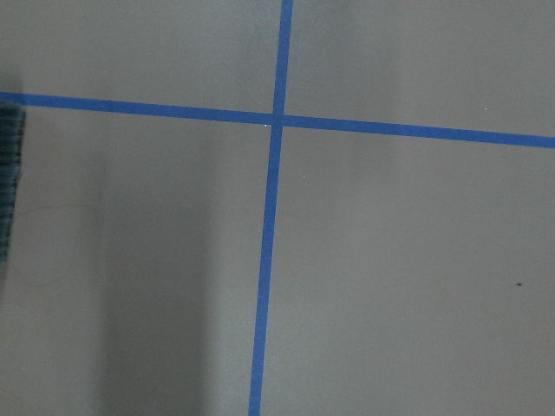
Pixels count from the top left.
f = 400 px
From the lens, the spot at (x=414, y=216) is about 35.9 cm away.
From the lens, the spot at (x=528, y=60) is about 36.1 cm away.
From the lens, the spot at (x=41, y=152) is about 34.9 cm away.
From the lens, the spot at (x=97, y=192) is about 35.1 cm away.
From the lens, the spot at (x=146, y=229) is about 35.2 cm away.
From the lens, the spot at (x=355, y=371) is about 35.8 cm away.
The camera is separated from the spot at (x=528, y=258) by 36.2 cm.
